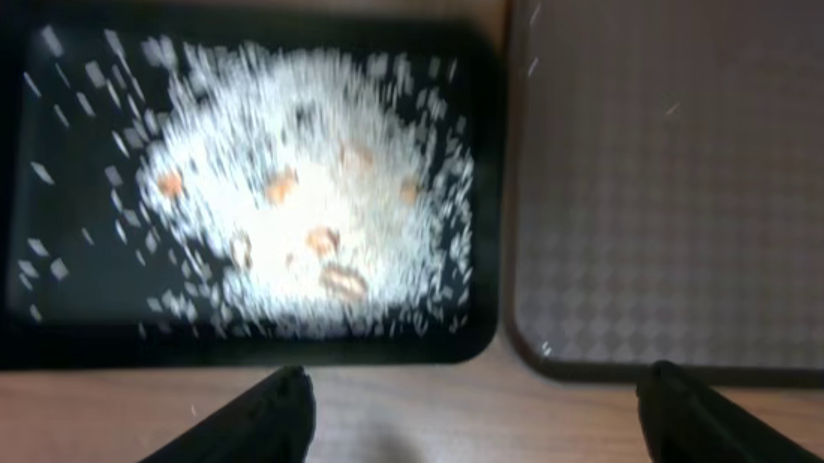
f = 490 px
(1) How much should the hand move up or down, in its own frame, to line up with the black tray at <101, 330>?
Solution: Down by 97 millimetres
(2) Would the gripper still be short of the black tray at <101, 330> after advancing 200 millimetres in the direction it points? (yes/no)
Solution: No
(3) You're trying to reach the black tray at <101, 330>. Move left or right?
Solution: Left
